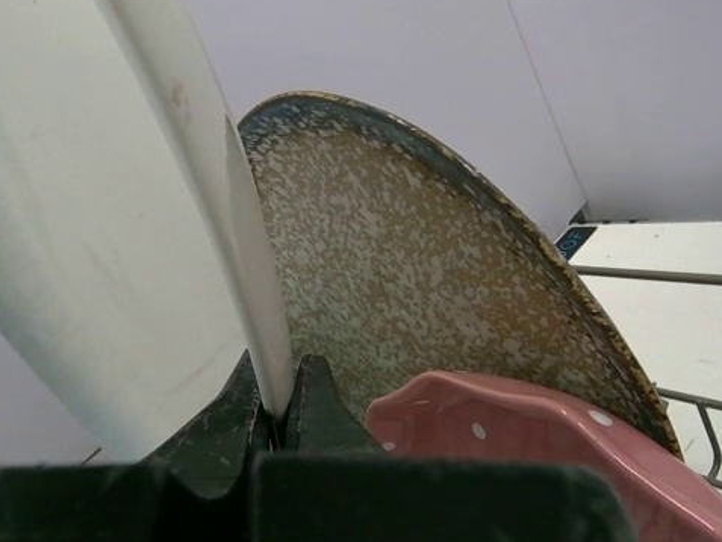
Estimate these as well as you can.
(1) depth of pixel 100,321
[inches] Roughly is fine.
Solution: 8 inches.
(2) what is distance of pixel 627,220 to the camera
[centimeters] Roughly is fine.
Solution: 68 centimeters.
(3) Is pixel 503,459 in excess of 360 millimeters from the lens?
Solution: No.
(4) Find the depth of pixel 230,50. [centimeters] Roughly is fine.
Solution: 45 centimeters.
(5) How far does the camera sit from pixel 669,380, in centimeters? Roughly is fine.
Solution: 43 centimeters.
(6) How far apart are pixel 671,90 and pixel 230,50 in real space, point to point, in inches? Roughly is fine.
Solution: 16 inches.
